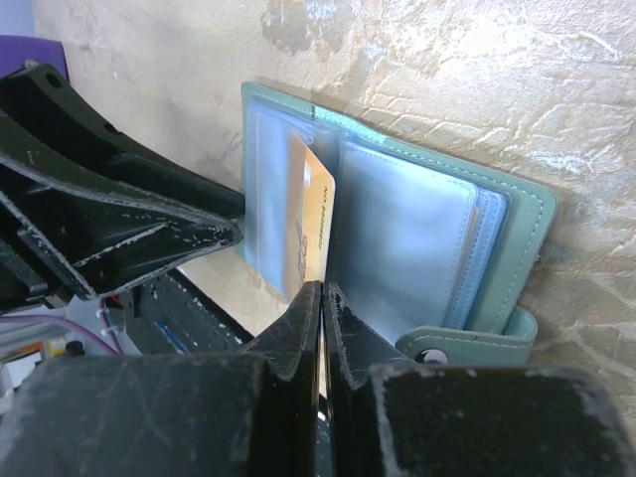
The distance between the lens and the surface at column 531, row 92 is 0.114 m.
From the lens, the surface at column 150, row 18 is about 0.273 m away.
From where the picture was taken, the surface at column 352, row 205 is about 0.160 m away.
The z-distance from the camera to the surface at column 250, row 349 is 0.083 m.
